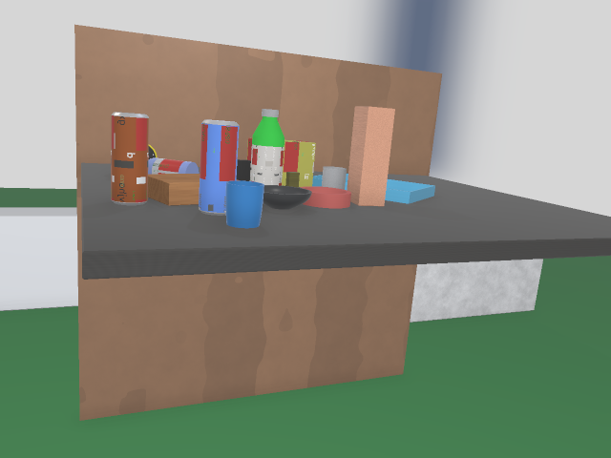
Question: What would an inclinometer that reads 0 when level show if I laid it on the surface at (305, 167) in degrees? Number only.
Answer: 90

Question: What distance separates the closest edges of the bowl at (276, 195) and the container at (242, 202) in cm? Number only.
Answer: 8.9

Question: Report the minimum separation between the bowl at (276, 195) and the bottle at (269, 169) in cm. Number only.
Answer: 2.6

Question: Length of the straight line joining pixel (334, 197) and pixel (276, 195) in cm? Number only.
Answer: 12.5

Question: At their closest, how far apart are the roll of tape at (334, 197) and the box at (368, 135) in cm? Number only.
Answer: 1.4

